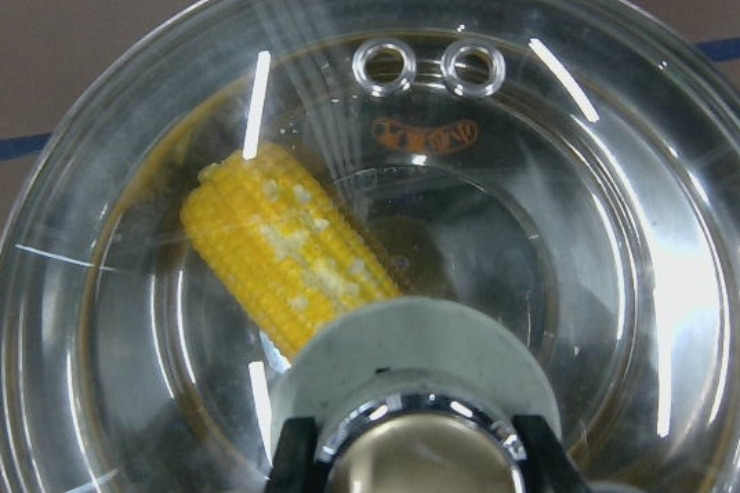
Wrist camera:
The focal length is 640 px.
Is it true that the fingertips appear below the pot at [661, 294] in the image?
Yes.
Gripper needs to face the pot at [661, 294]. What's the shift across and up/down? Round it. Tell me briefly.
The move is 4 inches right and 1 inch up.
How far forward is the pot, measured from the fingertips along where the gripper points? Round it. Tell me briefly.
Close to 3 inches.
